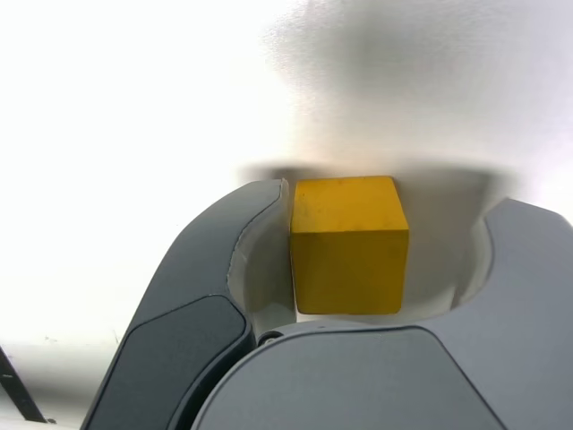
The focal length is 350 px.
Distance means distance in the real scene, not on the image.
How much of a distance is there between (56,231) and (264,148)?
124 mm

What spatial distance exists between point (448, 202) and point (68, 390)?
30.4 cm

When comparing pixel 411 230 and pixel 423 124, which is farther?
pixel 411 230

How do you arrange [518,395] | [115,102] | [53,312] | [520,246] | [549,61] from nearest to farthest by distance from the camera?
[518,395] < [520,246] < [549,61] < [115,102] < [53,312]

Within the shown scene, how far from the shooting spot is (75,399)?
27.7 cm

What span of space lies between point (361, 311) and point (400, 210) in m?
0.040

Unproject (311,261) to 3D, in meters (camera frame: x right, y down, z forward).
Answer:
(0.009, 0.016, 0.119)

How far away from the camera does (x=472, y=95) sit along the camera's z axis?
126 mm

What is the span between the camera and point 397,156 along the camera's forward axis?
0.142 meters

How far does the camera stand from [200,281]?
80mm

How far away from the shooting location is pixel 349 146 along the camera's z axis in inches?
5.56

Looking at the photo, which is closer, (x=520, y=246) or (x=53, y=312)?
(x=520, y=246)

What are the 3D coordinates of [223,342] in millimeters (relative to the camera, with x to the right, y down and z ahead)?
(-12, 24, 67)

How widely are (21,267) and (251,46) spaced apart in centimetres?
18.4

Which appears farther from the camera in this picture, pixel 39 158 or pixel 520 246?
pixel 39 158

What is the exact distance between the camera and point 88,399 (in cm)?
27.5

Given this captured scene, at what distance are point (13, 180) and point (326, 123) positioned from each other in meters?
0.152

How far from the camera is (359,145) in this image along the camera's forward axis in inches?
5.54

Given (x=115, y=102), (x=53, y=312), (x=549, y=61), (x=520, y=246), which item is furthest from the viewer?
(x=53, y=312)

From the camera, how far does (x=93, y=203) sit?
0.171m

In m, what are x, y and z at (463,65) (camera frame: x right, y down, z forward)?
(0.063, -0.052, 0.121)

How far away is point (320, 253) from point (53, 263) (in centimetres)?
16.4

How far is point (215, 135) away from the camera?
14.5 centimetres
